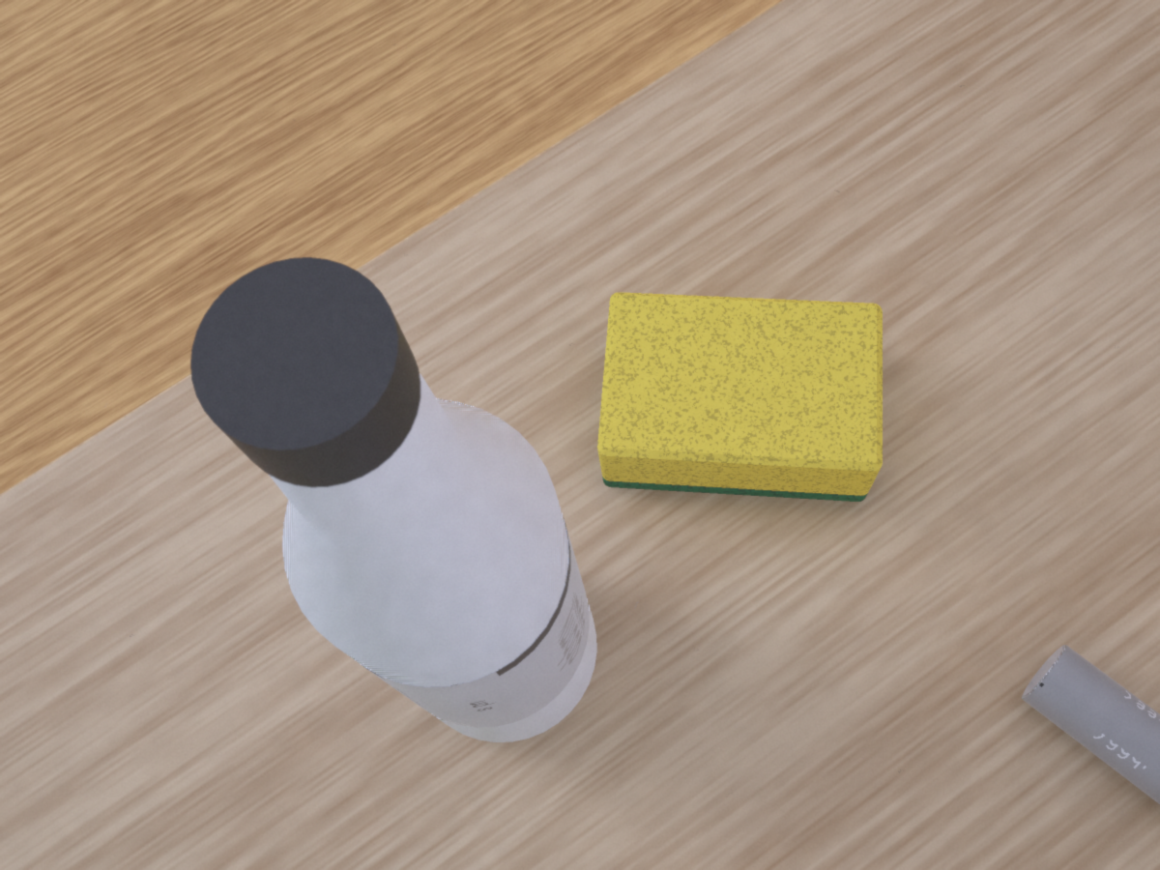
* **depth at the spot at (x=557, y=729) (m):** 0.378
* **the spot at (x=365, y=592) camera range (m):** 0.227
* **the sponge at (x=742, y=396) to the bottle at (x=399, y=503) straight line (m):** 0.194
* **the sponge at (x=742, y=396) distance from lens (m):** 0.375
